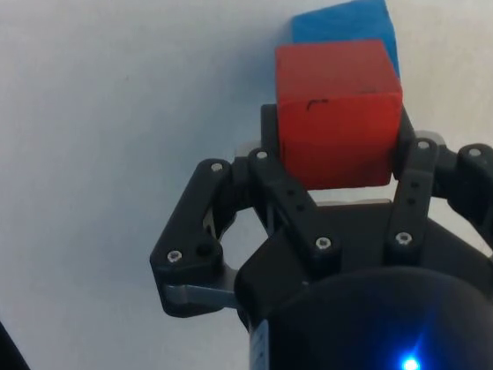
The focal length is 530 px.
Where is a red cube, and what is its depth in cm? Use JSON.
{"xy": [338, 88], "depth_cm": 18.7}
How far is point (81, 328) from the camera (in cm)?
48.3
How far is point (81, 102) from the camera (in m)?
0.328
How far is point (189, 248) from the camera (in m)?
0.154
